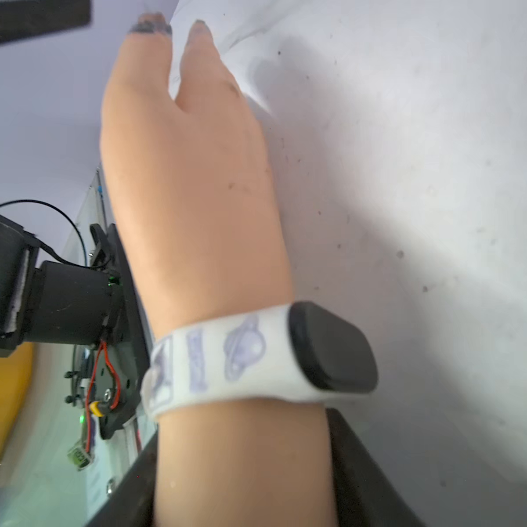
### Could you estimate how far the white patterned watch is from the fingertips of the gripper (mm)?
44

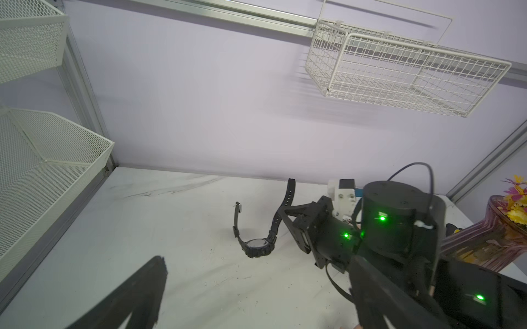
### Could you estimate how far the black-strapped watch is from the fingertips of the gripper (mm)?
260

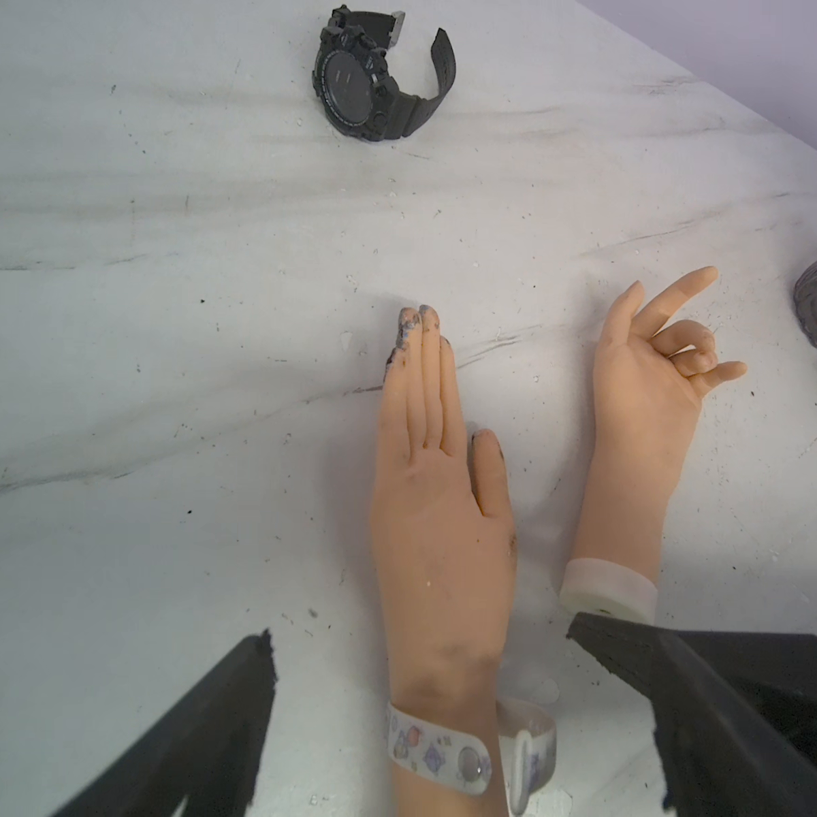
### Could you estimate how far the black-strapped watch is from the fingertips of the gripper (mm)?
292

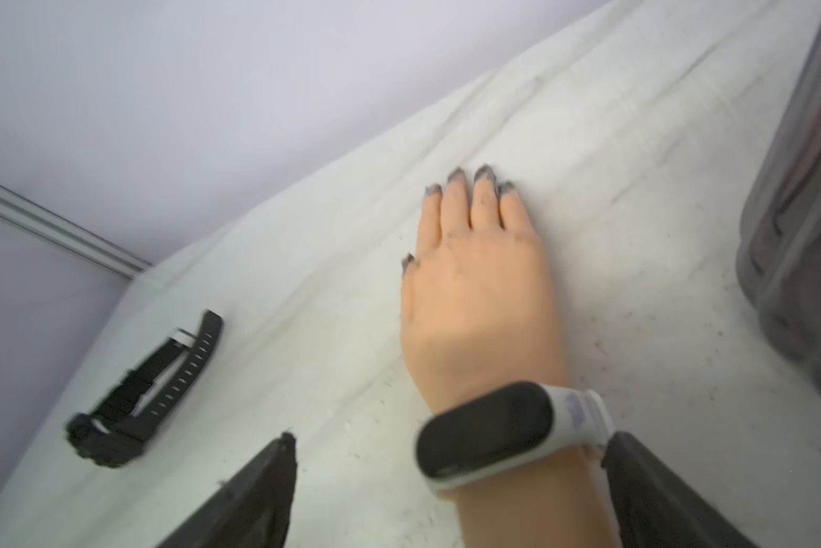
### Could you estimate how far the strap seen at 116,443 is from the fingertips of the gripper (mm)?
325

